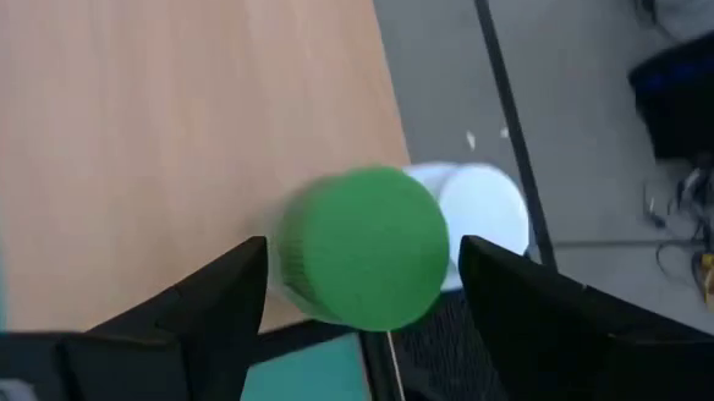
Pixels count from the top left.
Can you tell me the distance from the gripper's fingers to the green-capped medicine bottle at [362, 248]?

About 0.005 m.

